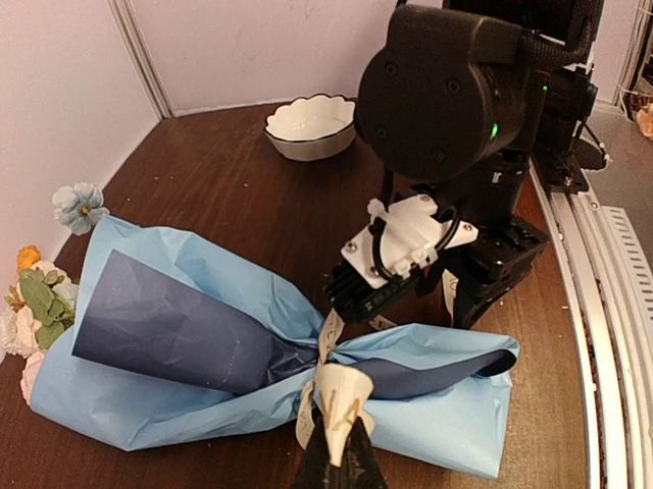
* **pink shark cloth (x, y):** not in this picture
* **the point at column 138, row 213 camera depth:** 46.0 centimeters
* **the point at column 49, row 308 depth:** 26.5 centimeters
* **can see the bouquet:** yes
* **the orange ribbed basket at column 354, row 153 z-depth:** can't see any orange ribbed basket
